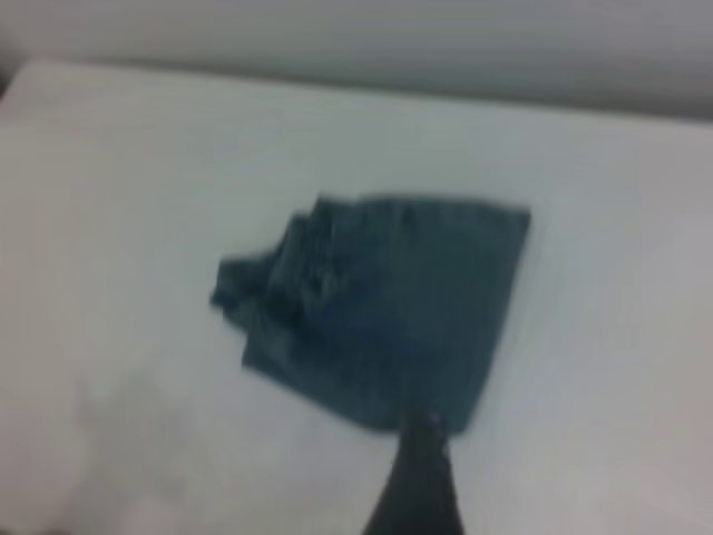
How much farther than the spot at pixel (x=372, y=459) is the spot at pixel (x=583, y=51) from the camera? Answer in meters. ~0.101 m
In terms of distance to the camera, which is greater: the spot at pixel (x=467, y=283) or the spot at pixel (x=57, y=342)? The spot at pixel (x=57, y=342)
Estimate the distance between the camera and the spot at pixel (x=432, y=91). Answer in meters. ~0.852 m
